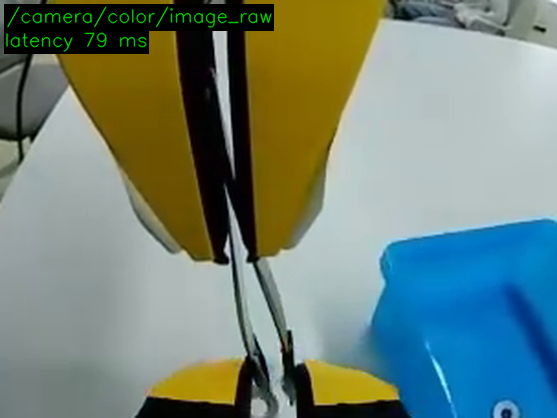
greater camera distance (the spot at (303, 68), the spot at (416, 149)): the spot at (416, 149)
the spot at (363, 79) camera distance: 43 cm
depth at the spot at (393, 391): 8 cm
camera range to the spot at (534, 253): 19 cm
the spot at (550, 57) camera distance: 67 cm
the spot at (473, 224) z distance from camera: 26 cm
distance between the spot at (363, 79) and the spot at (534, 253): 31 cm
